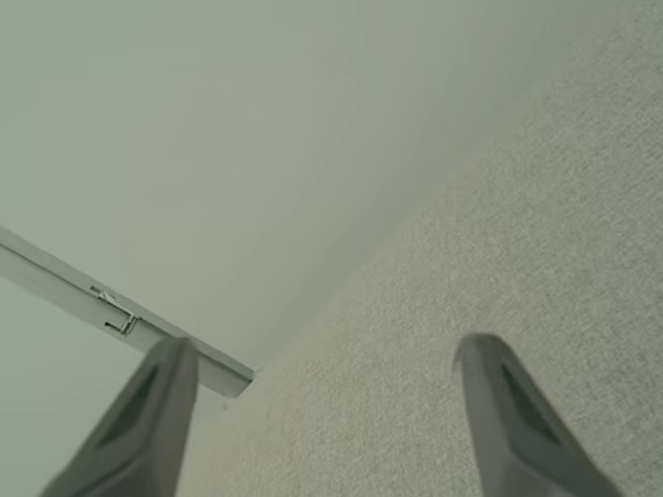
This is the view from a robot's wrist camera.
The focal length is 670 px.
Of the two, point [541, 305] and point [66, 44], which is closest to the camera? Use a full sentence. Of point [541, 305] and point [66, 44], nearest the camera position is point [541, 305].
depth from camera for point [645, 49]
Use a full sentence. Measured from the camera, point [645, 49] is 33.1 cm away.
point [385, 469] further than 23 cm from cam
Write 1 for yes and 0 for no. 1
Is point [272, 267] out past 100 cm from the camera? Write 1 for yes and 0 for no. 0
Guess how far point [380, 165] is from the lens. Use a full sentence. Point [380, 165] appears at a camera distance of 74.3 cm.
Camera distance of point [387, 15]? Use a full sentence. Along the camera's viewing axis, point [387, 15] is 66.2 cm out.
